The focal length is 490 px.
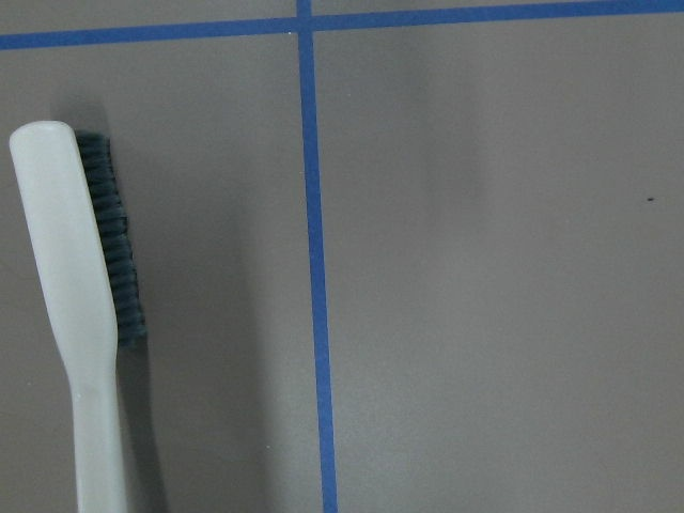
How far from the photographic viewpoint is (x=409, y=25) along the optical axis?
332mm

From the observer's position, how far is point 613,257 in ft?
1.11

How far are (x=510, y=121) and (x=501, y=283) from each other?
11.0cm

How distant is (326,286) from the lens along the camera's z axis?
0.34 metres

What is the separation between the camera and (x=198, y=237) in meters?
0.34

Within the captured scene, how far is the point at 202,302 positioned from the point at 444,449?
0.20 meters

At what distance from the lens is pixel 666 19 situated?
33.1cm

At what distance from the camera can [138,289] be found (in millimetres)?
341

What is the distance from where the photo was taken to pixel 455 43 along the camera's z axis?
33.2 centimetres

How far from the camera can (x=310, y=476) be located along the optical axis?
13.61 inches

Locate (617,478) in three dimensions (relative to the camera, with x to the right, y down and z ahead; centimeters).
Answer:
(19.2, 15.7, 34.5)

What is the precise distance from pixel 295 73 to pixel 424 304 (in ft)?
0.59

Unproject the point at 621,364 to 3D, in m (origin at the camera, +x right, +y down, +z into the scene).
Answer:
(0.192, 0.076, 0.341)

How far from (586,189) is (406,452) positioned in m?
0.22

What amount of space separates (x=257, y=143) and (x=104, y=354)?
0.537 feet

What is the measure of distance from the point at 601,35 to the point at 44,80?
37.8cm

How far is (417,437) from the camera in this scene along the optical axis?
344 mm

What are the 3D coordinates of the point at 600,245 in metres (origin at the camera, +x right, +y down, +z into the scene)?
(0.176, -0.007, 0.338)
